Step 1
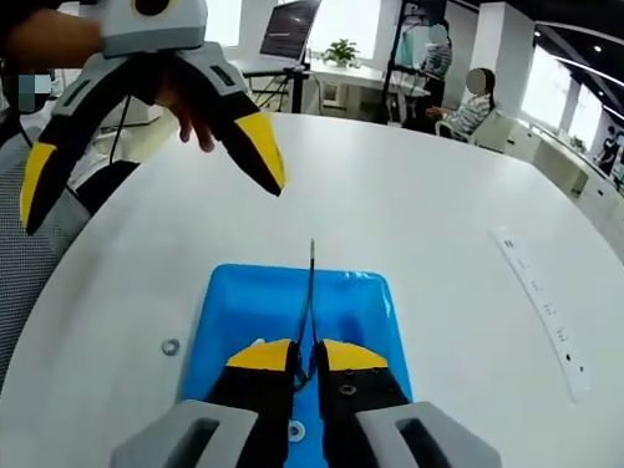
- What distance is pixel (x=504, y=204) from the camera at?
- 42.2 centimeters
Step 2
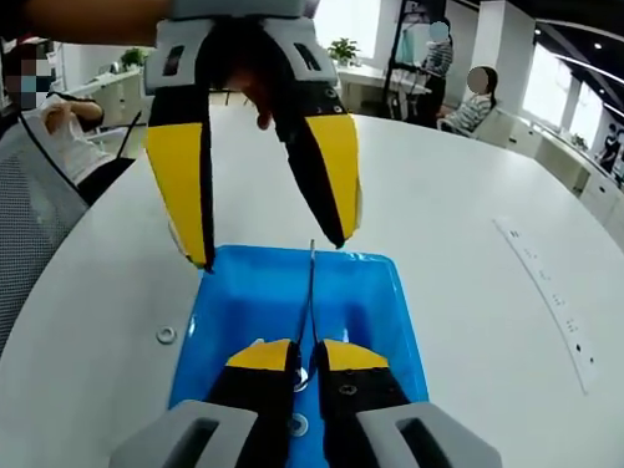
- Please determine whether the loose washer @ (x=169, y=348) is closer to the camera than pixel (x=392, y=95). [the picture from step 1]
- Yes
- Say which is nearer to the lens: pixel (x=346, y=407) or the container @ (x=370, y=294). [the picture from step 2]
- Pixel (x=346, y=407)
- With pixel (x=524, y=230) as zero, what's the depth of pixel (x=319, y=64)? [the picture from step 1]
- 213.3 centimeters
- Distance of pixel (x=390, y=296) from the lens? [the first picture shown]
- 17.1 centimeters
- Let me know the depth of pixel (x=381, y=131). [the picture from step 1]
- 63.2 centimeters
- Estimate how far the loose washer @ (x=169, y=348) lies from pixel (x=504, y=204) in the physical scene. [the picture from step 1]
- 57.7 centimeters
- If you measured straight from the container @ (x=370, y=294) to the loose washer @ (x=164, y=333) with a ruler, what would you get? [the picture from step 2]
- 15.5 centimeters
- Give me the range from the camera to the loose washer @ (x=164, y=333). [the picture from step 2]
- 16.3 centimeters
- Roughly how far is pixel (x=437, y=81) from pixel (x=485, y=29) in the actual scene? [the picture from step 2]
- 241.2 centimeters
